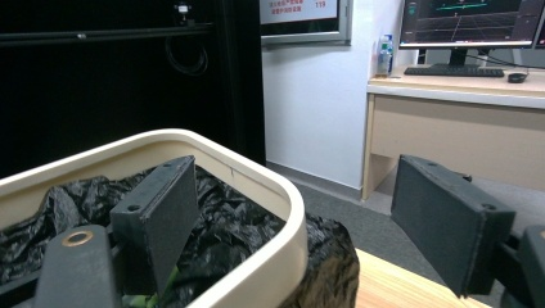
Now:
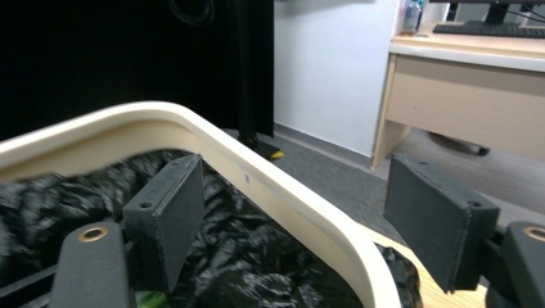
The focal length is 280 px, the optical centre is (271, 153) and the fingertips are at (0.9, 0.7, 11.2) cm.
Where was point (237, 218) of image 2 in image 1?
[226, 201]
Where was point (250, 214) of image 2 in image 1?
[234, 198]
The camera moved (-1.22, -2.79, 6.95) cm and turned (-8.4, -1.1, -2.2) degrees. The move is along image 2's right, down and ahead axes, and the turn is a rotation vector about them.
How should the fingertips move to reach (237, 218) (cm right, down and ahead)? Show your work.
Same point in image 1: (226, 201)
Lens distortion: small
Without the rotation = (226, 201) rotated by (8.4, 1.1, 2.2) degrees = (231, 158)
Parallax in y = 158 - 218 = -60 px
Pixels from centre = 158 - 153 = 5 px
Depth = (focal length * move down - pixels from centre * move ahead) / parallax = (280 * (-2.79) - 5 * 6.95) / (-60) = (-781.2 - 34.75) / (-60) = -815.95 / (-60) = 13.6 cm
Right of the camera = (x - centre x) * depth / focal length = (237 - 271) * 13.6 / 280 = -1.7 cm
Down from the camera = (y - centre y) * depth / focal length = (218 - 153) * 13.6 / 280 = 3.2 cm
Offset = (right, down, depth) - fingertips = (-1.7, 3.2, 13.6) - (0.9, 0.7, 11.2) = (-2.6, 2.5, 2.4) cm
Would the fingertips close on that exact spot? no
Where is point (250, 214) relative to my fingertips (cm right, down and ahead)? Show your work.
Same point in image 1: (234, 198)
Lens distortion: small
Without the rotation = (234, 198) rotated by (8.4, 1.1, 2.2) degrees = (239, 155)
Parallax in y = 155 - 214 = -59 px
Pixels from centre = 155 - 153 = 2 px
Depth = (focal length * move down - pixels from centre * move ahead) / parallax = (280 * (-2.79) - 2 * 6.95) / (-59) = (-781.2 - 13.9) / (-59) = -795.1 / (-59) = 13.5 cm
Right of the camera = (x - centre x) * depth / focal length = (250 - 271) * 13.5 / 280 = -1.0 cm
Down from the camera = (y - centre y) * depth / focal length = (214 - 153) * 13.5 / 280 = 2.9 cm
Offset = (right, down, depth) - fingertips = (-1.0, 2.9, 13.5) - (0.9, 0.7, 11.2) = (-1.9, 2.2, 2.3) cm
Would the fingertips close on that exact spot? no
